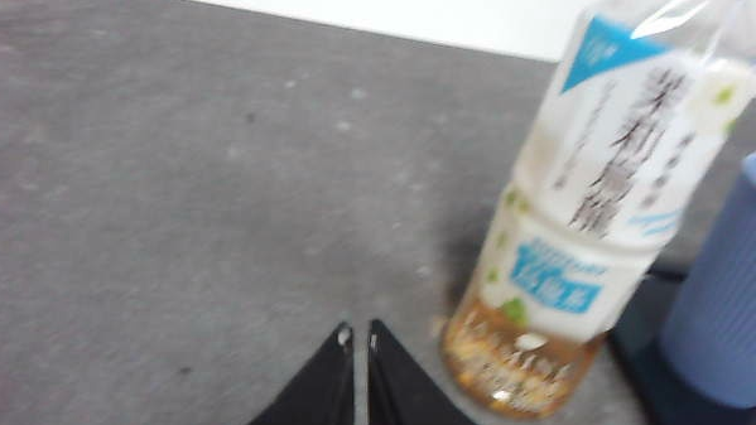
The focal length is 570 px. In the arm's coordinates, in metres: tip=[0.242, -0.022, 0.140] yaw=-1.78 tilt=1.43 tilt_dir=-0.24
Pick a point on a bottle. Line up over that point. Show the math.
Bottle: pixel (650, 87)
Where the gripper would land: below the picture
Gap right in the picture ~ 0.081 m
Gap up in the picture ~ 0.079 m
Picture right, in the arm's axes = (cos(yaw), sin(yaw)) = (cos(-1.78), sin(-1.78)) = (-0.208, -0.978)
Picture up, in the arm's axes = (-sin(yaw), cos(yaw)) = (0.978, -0.208)
Move = gap right * picture right + gap up * picture up = 0.081 * (-0.208, -0.978) + 0.079 * (0.978, -0.208) = (0.060, -0.096) m
New position = tip + move = (0.242, -0.022) + (0.060, -0.096) = (0.302, -0.118) m
Distance to move = sqrt(0.060**2 + (-0.096)**2) = 0.113 m
Lined up to begin with (within 0.02 m)? 0.113 >= 0.02, so no
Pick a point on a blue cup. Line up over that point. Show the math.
Blue cup: pixel (709, 329)
Where the gripper would land: below the picture
Gap right in the picture ~ 0.186 m
Gap up in the picture ~ 0.123 m
Picture right, in the arm's axes = (cos(yaw), sin(yaw)) = (cos(-1.78), sin(-1.78)) = (-0.208, -0.978)
Picture up, in the arm's axes = (-sin(yaw), cos(yaw)) = (0.978, -0.208)
Move = gap right * picture right + gap up * picture up = 0.186 * (-0.208, -0.978) + 0.123 * (0.978, -0.208) = (0.082, -0.207) m
New position = tip + move = (0.242, -0.022) + (0.082, -0.207) = (0.324, -0.229) m
Distance to move = sqrt(0.082**2 + (-0.207)**2) = 0.223 m
Lined up to begin with (within 0.02 m)? 0.223 >= 0.02, so no
